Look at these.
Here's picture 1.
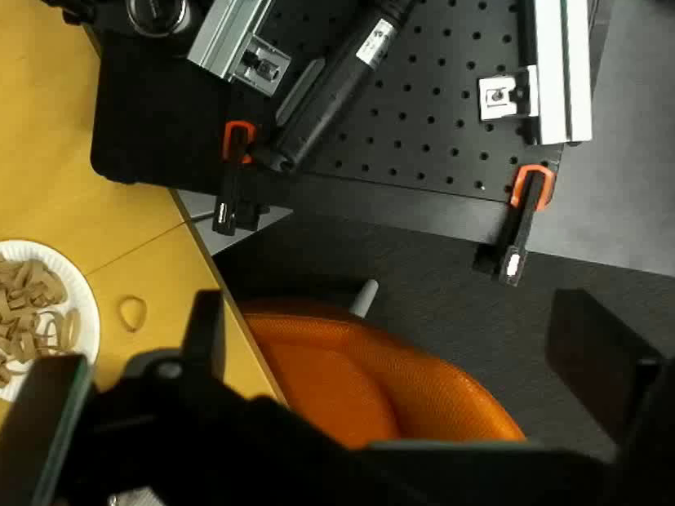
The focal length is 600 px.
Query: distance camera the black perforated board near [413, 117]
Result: 59 cm
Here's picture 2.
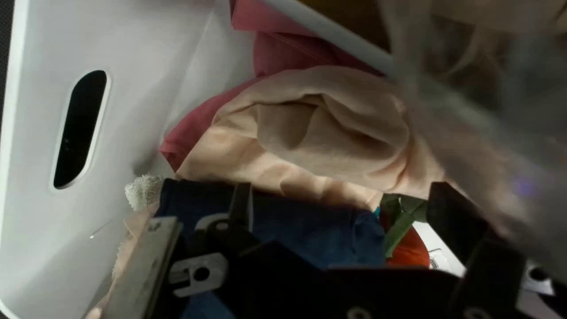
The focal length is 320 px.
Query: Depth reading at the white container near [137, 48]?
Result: 23 cm
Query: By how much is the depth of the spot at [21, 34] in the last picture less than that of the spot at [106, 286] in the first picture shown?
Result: 62 cm
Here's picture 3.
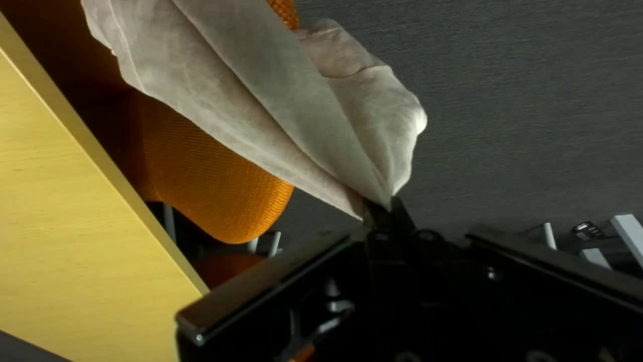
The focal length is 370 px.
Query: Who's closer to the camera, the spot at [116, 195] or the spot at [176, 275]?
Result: the spot at [116, 195]
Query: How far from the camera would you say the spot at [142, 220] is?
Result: 51 cm
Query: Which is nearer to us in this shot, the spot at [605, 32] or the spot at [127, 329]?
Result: the spot at [127, 329]
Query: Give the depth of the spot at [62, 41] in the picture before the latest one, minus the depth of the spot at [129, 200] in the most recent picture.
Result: -31 cm
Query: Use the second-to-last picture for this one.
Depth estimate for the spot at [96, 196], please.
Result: 29 cm
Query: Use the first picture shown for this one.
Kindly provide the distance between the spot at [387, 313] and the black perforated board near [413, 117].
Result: 95 cm
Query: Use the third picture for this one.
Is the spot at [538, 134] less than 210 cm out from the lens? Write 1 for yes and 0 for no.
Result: 1
